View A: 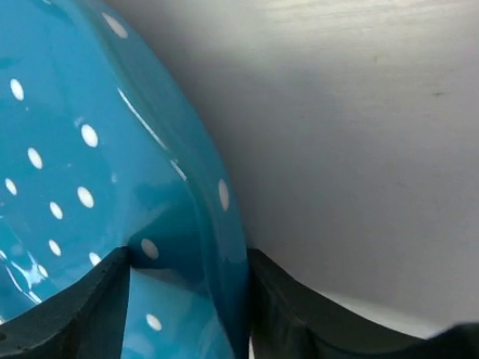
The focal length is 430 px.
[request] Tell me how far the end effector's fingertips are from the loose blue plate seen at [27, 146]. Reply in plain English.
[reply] Something like 8.0 cm.
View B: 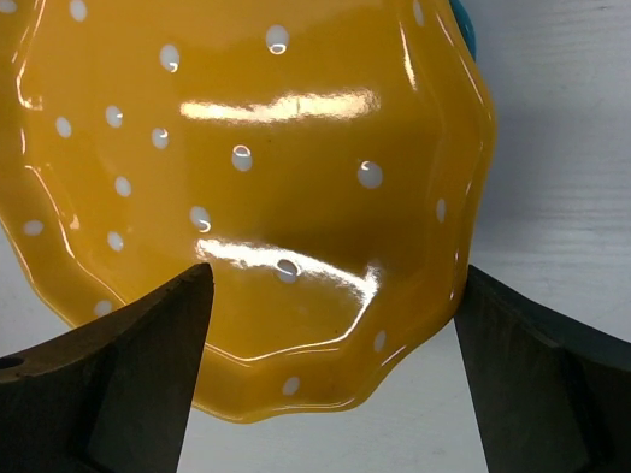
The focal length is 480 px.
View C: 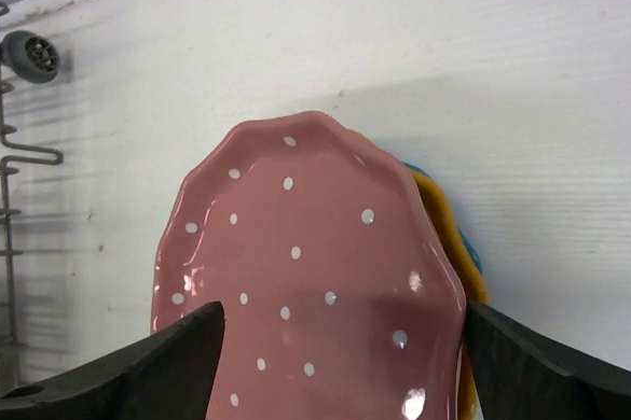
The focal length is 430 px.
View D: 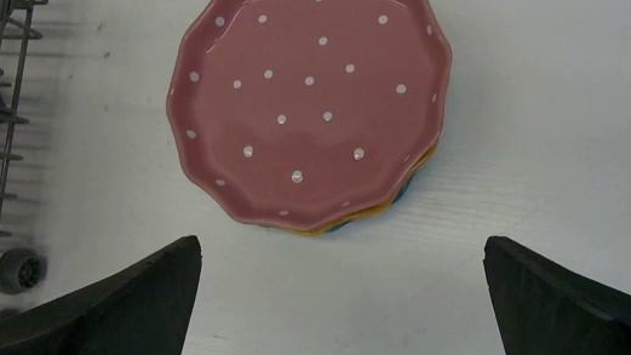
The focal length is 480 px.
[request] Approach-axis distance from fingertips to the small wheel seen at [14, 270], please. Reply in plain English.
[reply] The small wheel seen at [14, 270] is 10.3 cm ahead.
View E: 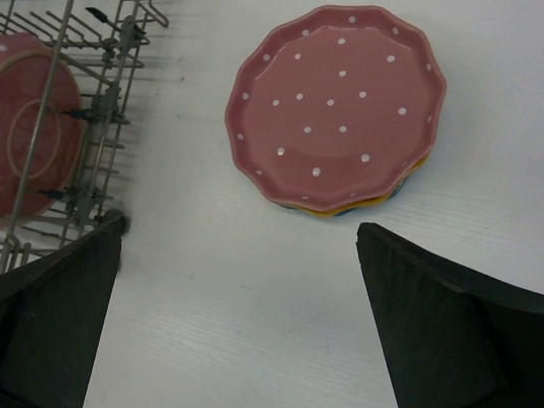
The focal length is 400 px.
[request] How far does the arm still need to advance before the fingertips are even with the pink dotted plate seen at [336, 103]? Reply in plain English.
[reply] Roughly 19.6 cm ahead of the tips.
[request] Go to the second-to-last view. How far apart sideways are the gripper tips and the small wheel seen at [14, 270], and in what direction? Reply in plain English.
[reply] Estimate: 24.6 cm to the left.
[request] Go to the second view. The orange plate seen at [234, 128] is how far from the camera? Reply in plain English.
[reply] Its depth is about 16.5 cm.
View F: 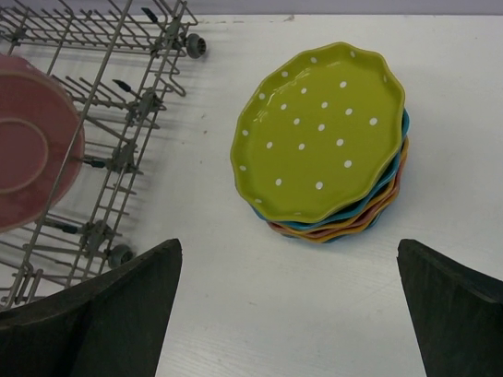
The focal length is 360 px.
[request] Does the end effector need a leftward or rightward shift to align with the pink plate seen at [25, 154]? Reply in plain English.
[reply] My answer: left.
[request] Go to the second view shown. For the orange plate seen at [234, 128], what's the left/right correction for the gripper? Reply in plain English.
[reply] Looks like 3.3 cm to the left.
